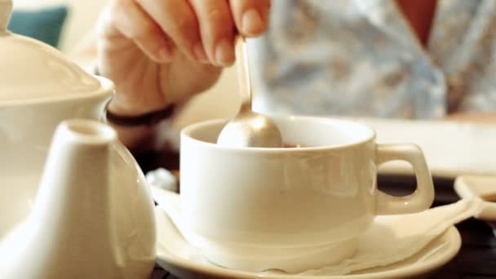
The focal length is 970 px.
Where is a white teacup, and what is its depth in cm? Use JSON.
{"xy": [290, 192], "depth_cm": 39.0}
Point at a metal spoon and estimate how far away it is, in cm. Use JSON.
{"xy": [245, 117], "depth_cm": 44.2}
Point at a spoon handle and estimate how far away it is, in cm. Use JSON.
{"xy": [243, 73], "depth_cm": 47.3}
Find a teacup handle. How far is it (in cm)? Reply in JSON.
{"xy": [420, 174], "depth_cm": 43.2}
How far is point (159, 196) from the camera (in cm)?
47.0
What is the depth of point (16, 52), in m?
0.338
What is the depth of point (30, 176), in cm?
32.8
